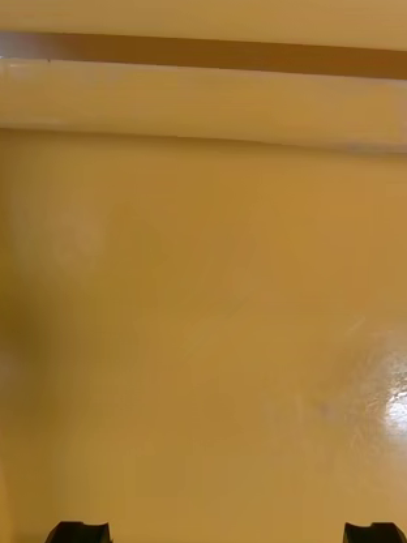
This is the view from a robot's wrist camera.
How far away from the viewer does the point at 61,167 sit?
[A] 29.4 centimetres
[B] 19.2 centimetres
[B]

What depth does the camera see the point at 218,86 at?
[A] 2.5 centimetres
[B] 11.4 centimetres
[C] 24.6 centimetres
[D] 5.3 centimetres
[B]

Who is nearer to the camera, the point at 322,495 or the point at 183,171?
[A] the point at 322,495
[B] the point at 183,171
[B]

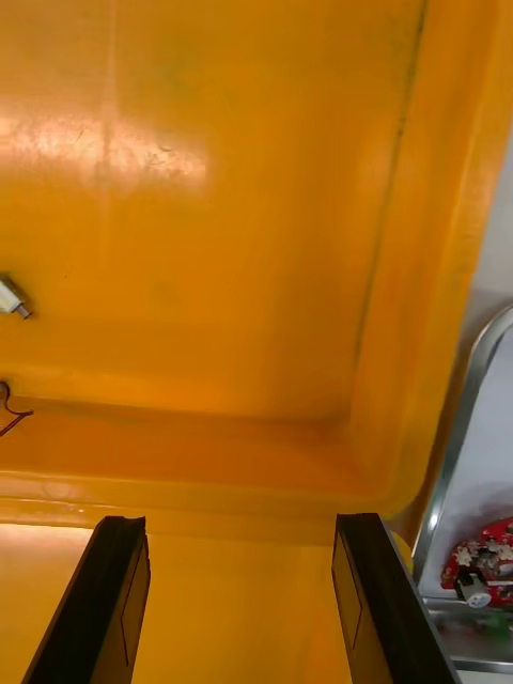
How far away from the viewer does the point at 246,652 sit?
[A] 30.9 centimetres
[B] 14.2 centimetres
[A]

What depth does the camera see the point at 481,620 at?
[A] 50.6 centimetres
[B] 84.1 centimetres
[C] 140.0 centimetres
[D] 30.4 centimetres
[D]

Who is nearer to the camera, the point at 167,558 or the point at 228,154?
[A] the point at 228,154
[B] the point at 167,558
[A]

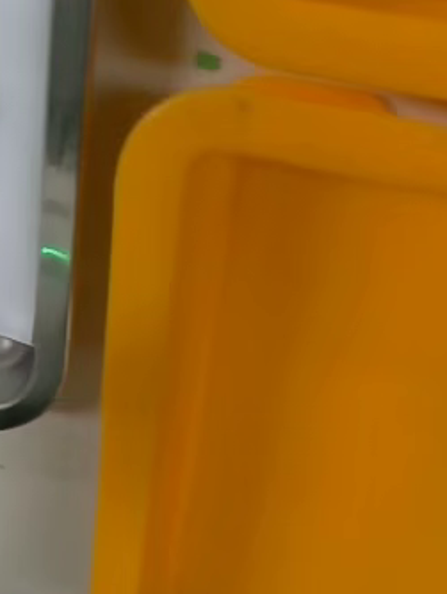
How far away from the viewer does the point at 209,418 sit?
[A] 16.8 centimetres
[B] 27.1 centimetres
[B]

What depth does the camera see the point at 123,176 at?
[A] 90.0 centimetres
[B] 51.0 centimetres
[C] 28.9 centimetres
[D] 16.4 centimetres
[D]

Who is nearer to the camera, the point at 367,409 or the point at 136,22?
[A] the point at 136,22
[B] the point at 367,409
[A]

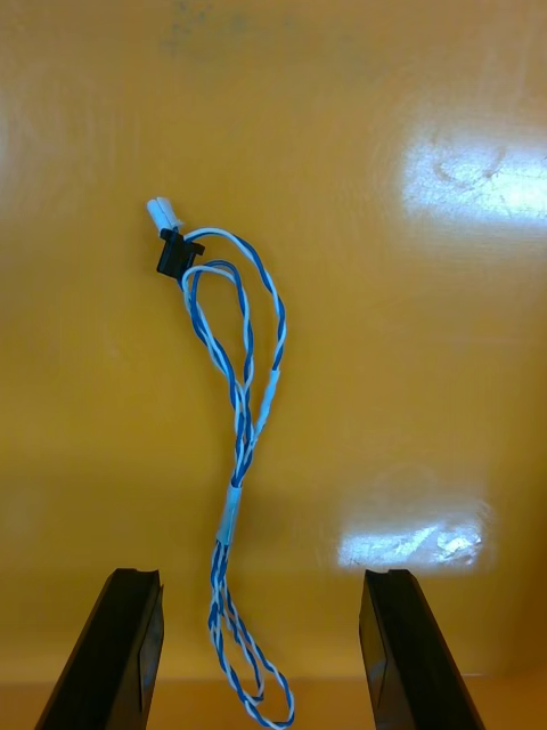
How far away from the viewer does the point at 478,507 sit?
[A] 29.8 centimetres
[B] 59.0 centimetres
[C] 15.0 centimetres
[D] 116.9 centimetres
[C]

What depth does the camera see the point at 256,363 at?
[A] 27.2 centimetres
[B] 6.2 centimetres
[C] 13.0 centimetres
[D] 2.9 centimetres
[C]

